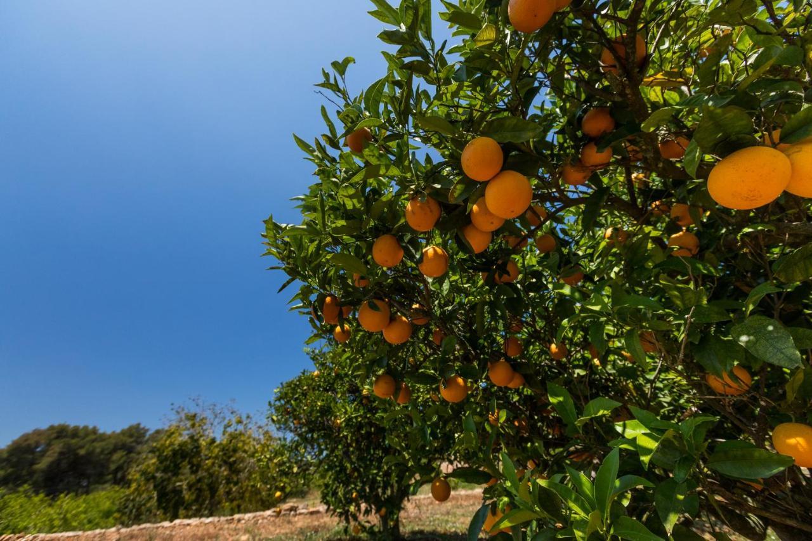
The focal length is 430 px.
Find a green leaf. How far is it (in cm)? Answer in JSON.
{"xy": [748, 463], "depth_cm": 47.9}
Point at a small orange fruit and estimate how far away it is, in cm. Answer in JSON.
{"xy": [508, 194], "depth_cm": 55.7}
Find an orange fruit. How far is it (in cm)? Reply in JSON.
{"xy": [750, 178], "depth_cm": 43.6}
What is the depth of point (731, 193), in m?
0.451
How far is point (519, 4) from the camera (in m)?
0.538
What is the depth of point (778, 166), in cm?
42.7
